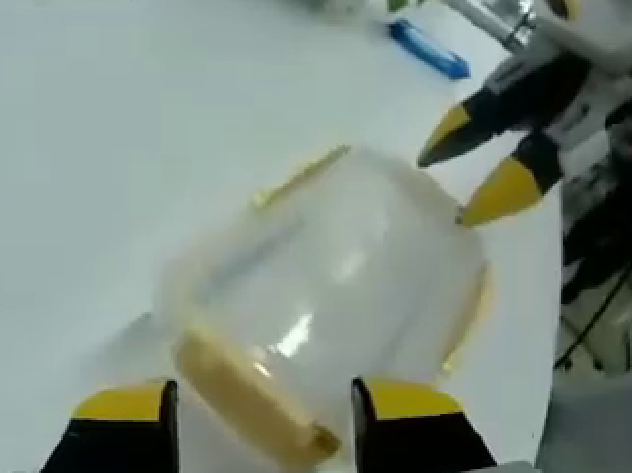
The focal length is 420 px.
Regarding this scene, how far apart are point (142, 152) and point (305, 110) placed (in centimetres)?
17.8

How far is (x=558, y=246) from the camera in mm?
490

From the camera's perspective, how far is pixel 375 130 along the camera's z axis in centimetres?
42.5

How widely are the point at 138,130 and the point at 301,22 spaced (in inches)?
15.08

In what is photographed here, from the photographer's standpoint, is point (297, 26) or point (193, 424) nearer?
point (193, 424)

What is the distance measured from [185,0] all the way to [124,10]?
0.321ft

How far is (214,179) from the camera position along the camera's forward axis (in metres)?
0.272

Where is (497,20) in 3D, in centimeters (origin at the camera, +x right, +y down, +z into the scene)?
(169.0, -184.4, 310.5)

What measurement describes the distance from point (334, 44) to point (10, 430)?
569mm

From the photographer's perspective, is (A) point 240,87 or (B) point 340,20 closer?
(A) point 240,87

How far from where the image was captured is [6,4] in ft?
0.903

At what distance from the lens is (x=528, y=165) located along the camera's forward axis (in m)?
0.202

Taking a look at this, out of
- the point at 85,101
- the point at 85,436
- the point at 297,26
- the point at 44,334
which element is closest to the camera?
the point at 85,436

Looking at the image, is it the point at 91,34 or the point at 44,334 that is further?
the point at 91,34

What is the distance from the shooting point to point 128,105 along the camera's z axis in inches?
10.79

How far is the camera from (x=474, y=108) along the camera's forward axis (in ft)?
0.831

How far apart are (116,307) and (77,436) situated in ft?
0.398

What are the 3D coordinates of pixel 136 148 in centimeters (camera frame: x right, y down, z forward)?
(-11.9, -5.7, 25.3)

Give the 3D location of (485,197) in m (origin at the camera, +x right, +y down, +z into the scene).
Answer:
(0.094, -0.019, 0.215)

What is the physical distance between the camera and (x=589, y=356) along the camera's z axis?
2051 mm

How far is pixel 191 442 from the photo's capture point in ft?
0.544

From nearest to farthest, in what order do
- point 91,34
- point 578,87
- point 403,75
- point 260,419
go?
point 260,419, point 578,87, point 91,34, point 403,75
